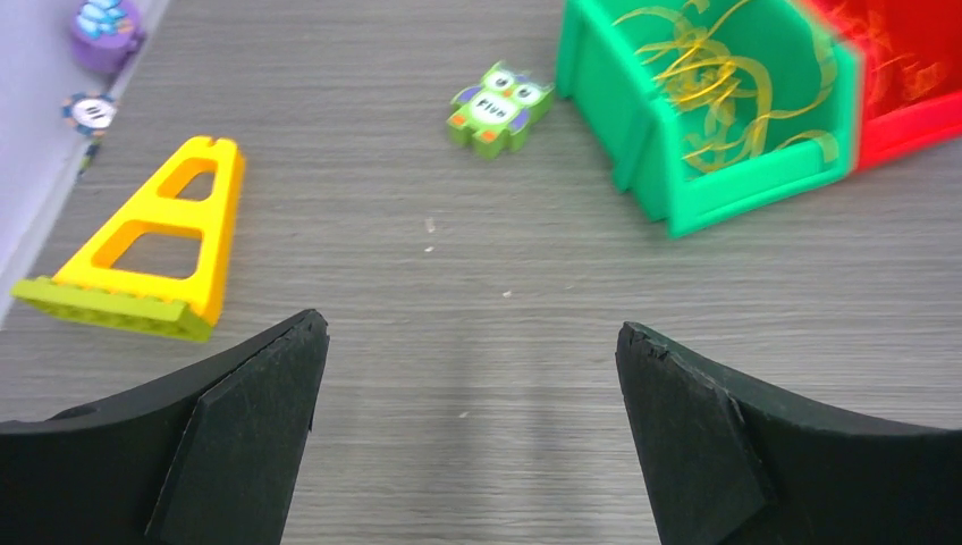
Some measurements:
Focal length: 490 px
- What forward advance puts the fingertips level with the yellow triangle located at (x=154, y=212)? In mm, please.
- 138 millimetres
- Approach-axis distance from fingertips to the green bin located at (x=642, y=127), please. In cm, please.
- 14.8 centimetres
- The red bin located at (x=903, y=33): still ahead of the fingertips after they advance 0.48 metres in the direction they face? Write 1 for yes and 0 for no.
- 0
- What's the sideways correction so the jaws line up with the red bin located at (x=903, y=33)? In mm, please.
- Right by 280 millimetres
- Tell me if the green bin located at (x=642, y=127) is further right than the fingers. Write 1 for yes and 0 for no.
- 1
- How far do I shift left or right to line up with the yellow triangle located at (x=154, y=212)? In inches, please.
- Left by 7.7 inches
